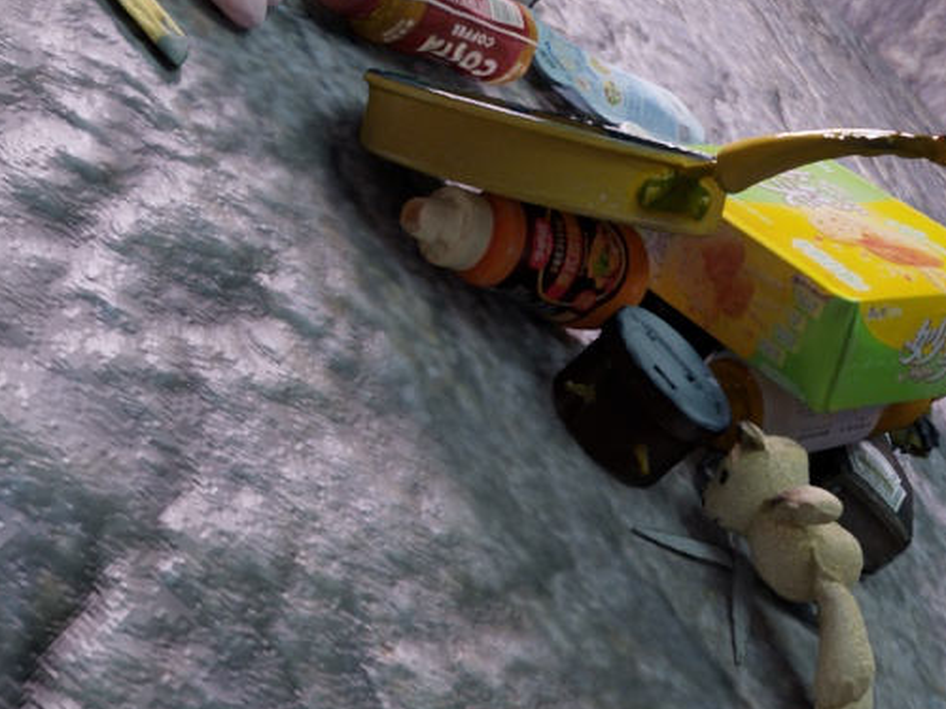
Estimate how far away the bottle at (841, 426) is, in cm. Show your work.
Edge pixels: (706, 364), (928, 418)
Real span ~ 13.5 cm
Span in pixels = sqrt((928 - 706)**2 + (418 - 364)**2) = 228 px
Focal length ~ 1740 px
Depth = focal length * real span / span in pixels = 1740 * 13.5 / 228 = 103.0 cm
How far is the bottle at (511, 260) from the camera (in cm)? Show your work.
Edge pixels: (400, 225), (648, 283)
Real span ~ 13.0 cm
Span in pixels = sqrt((648 - 400)**2 + (283 - 225)**2) = 255 px
Depth = focal length * real span / span in pixels = 1740 * 13.0 / 255 = 88.7 cm
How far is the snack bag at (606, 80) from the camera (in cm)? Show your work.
Edge pixels: (536, 48), (706, 143)
Real span ~ 14.5 cm
Span in pixels = sqrt((706 - 536)**2 + (143 - 48)**2) = 195 px
Depth = focal length * real span / span in pixels = 1740 * 14.5 / 195 = 129.4 cm
